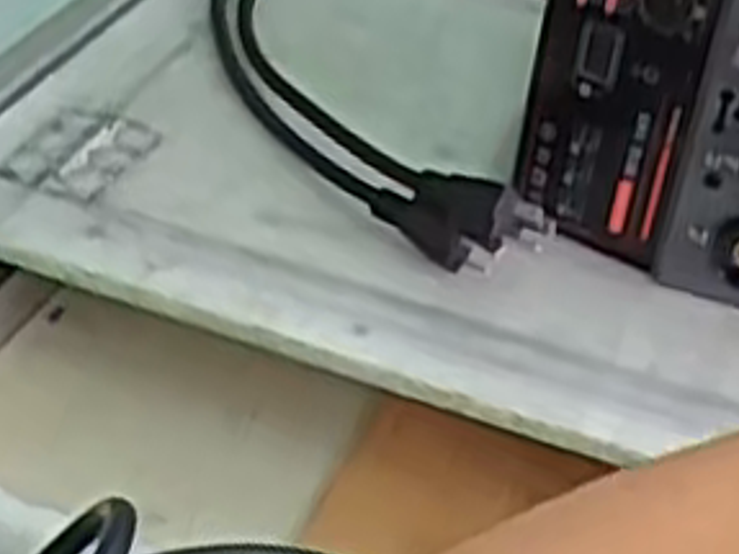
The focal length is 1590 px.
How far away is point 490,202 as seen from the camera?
66.0cm

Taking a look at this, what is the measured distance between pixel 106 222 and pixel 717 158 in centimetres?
26.5

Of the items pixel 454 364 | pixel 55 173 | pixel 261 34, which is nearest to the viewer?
pixel 454 364

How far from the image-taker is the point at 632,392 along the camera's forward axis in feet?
2.16

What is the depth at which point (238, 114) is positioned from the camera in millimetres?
776

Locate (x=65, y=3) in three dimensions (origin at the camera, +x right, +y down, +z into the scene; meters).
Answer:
(-0.164, -0.148, 0.846)

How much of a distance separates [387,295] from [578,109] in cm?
11.6

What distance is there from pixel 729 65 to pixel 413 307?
16.6 centimetres

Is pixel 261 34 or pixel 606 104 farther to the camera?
pixel 261 34

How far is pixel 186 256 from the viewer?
684 mm

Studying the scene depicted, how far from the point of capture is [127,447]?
27.95 inches

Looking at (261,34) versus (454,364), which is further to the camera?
(261,34)

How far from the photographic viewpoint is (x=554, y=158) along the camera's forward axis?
2.336ft

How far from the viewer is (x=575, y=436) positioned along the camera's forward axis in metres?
0.63

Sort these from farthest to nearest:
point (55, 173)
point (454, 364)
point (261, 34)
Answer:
point (261, 34) > point (55, 173) > point (454, 364)

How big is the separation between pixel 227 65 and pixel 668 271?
24.9 cm

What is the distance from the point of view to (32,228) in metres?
0.69

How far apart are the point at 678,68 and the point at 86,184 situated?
10.54 inches

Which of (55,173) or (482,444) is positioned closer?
(482,444)

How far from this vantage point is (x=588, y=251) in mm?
722

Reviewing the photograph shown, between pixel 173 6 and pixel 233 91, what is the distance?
0.308 ft

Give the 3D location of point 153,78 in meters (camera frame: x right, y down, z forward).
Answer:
(-0.109, -0.100, 0.795)

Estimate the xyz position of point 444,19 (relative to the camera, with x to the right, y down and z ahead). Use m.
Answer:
(0.043, -0.149, 0.913)
